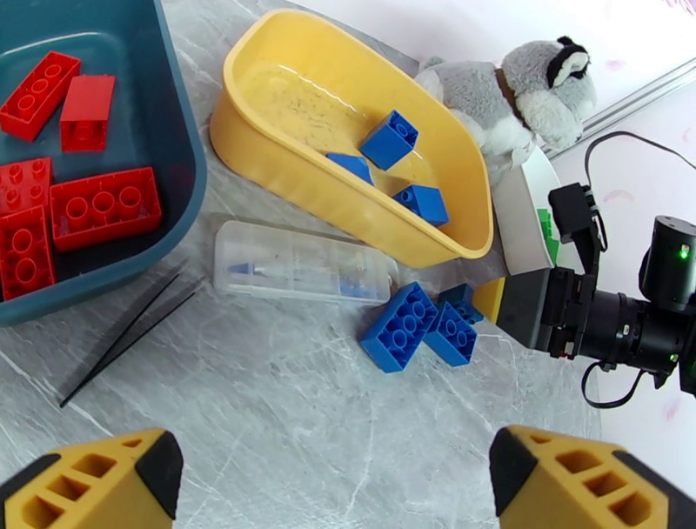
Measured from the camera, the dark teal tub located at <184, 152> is 16 cm away.
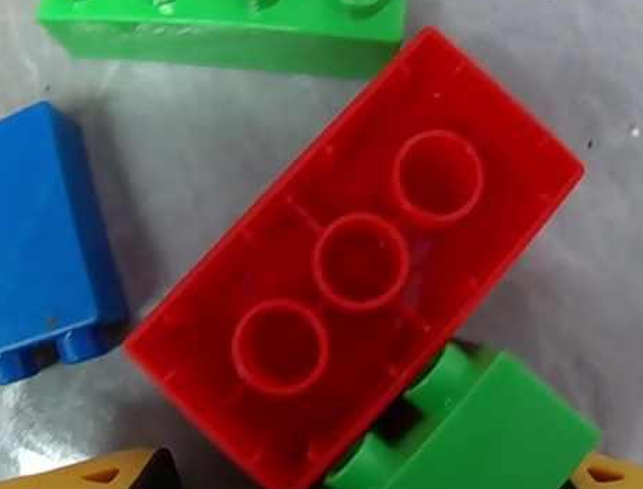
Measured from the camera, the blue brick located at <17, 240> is 9 cm away.
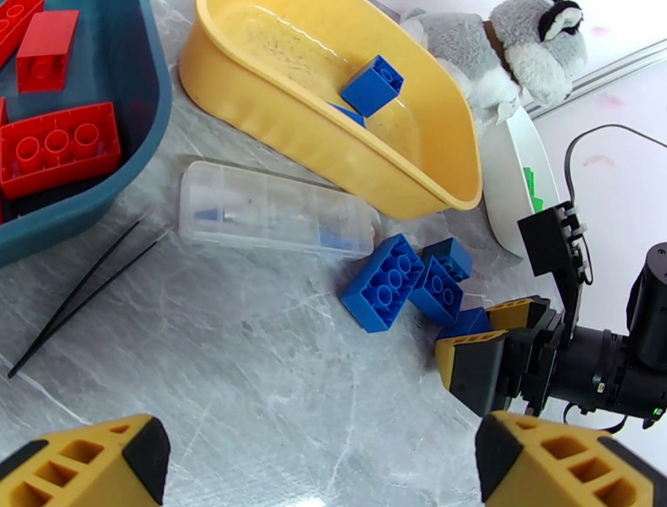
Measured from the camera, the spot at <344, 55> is 30 cm away.
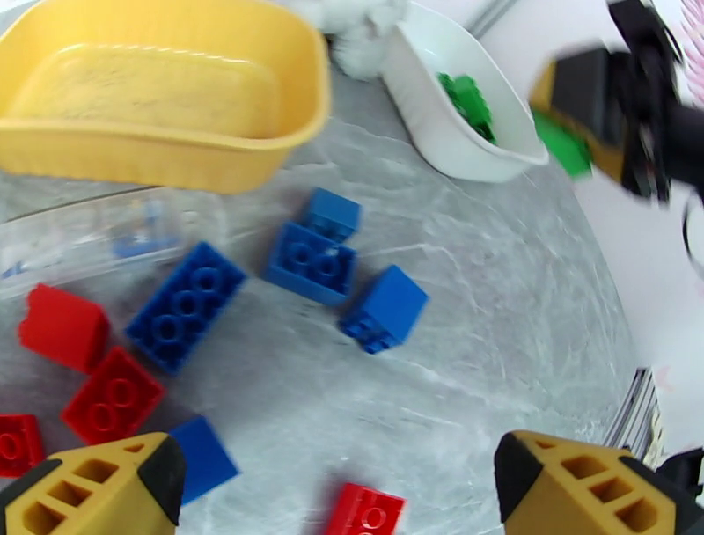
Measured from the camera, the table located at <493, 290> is 30 cm away.
